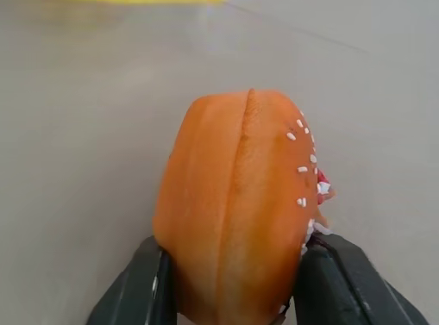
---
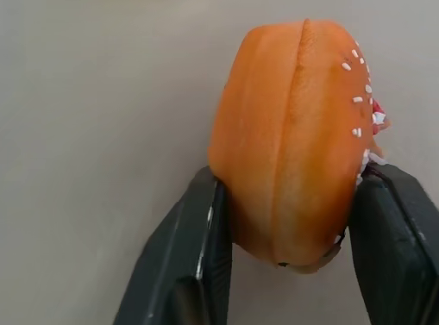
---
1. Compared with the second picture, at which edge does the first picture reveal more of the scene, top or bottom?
top
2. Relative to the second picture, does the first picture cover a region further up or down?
up
